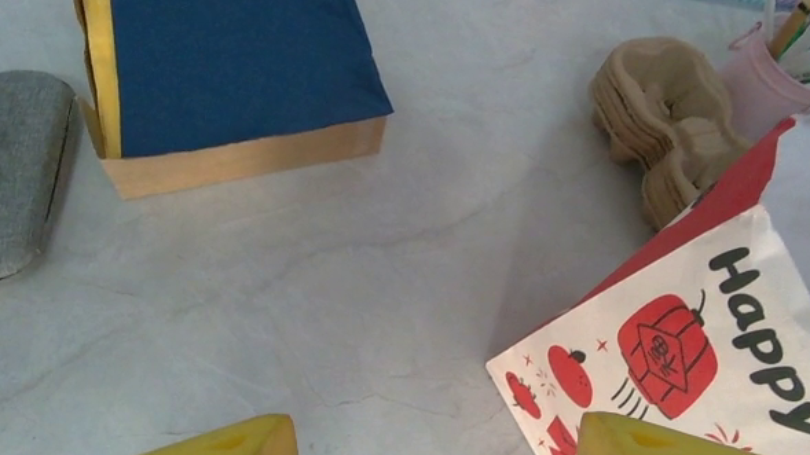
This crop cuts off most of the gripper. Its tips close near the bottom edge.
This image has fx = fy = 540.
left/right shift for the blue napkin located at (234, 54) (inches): left 6
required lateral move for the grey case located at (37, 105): left
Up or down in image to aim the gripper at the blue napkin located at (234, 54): up
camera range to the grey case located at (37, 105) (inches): 15
